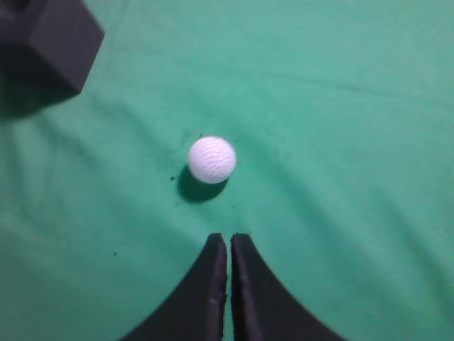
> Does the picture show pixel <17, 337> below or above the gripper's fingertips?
In the picture, pixel <17, 337> is below the gripper's fingertips.
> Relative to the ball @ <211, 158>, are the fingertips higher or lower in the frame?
In the frame, the fingertips appear lower than the ball @ <211, 158>.
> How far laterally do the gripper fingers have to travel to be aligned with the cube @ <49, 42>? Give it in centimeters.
It comes to 13.9 cm left.
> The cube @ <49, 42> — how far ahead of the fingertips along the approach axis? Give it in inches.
8.0 in from the fingertips.
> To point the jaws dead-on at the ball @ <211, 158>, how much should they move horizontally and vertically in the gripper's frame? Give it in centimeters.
Go 0.8 cm left and 4.2 cm down.
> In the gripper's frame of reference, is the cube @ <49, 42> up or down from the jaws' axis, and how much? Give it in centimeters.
You'd move 4.1 cm up.
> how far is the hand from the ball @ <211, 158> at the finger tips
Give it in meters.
Roughly 0.159 m.
